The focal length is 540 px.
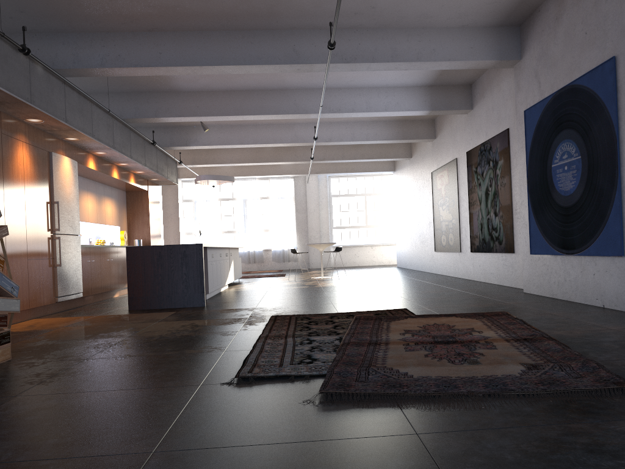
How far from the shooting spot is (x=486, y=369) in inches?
129

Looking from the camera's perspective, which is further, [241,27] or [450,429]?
[241,27]

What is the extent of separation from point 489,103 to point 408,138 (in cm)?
394

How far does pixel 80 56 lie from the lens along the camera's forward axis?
756 centimetres

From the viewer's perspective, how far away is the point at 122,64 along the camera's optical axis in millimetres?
7601

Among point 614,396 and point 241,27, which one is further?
point 241,27

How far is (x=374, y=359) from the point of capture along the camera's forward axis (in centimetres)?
370

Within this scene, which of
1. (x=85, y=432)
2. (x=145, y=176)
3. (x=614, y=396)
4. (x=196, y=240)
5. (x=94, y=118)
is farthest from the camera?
(x=196, y=240)

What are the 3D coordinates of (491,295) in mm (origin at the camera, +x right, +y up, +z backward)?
(2294, -728, -7940)

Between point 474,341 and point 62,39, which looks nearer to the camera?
point 474,341

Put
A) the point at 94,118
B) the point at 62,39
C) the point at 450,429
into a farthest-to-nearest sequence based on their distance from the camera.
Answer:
the point at 94,118 > the point at 62,39 > the point at 450,429

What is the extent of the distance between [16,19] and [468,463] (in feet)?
25.8

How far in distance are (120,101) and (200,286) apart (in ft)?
15.0

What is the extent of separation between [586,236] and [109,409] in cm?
554

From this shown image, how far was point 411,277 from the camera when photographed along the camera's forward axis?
1315 centimetres

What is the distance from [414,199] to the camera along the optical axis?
16622 millimetres

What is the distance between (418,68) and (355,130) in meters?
5.55

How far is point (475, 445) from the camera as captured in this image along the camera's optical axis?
2.14 metres

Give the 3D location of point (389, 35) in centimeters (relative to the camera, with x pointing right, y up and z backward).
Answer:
(79, 308, -788)

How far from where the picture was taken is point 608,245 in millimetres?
5957

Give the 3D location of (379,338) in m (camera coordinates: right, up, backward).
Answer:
(0.37, -0.77, -4.53)

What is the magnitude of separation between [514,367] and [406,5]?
18.1 feet

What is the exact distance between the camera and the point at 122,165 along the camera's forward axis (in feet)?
36.9
